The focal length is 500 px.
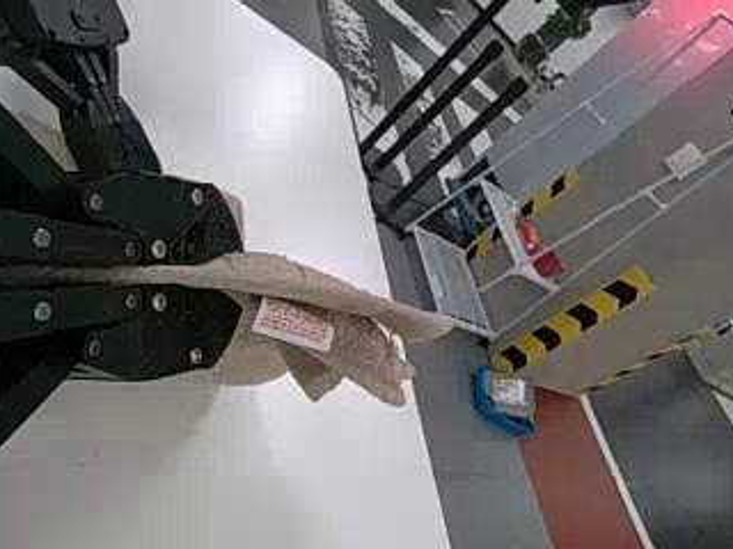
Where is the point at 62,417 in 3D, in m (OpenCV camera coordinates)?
(-0.176, 0.084, 0.307)

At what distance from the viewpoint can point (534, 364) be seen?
231.2cm

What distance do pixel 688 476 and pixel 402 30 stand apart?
15.144 ft

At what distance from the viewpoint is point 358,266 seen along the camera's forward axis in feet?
1.918

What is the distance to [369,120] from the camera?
9.991 feet

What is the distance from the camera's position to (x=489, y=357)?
234.1 centimetres

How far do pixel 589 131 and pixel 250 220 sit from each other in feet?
7.369

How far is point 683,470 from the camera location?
10.796ft

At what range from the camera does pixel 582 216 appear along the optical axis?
86.09 inches

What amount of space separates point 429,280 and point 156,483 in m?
1.956

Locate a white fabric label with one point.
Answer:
(292, 325)

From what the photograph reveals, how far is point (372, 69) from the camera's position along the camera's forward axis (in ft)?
11.844

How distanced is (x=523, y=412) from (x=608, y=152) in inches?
49.01

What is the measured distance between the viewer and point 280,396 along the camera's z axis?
0.411 meters

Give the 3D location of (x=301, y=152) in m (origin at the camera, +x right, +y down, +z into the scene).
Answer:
(-0.082, -0.157, 0.647)

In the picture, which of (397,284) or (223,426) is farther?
(397,284)

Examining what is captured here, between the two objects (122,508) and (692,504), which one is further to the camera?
(692,504)

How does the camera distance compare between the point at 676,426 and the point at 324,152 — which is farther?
the point at 676,426
